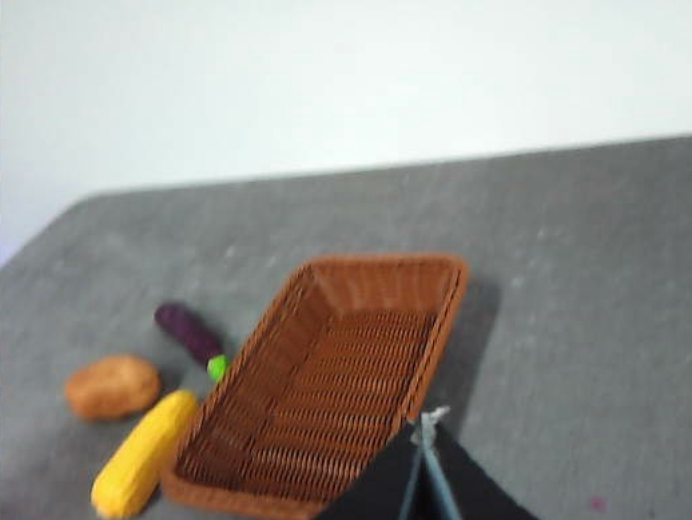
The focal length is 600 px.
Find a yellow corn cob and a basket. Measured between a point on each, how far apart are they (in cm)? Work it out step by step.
Yellow corn cob: at (123, 487), depth: about 50.2 cm
Basket: at (337, 361), depth: about 59.0 cm
Gap in the image plane: about 19.0 cm
Depth gap = 59.0 - 50.2 = 8.8 cm
Total distance = sqrt(gap in the image plane^2 + depth gap^2) = sqrt(19.0^2 + 8.8^2) = 20.9 cm
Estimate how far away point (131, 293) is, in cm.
77.6
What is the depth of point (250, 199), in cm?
88.7
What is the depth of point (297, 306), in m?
0.600
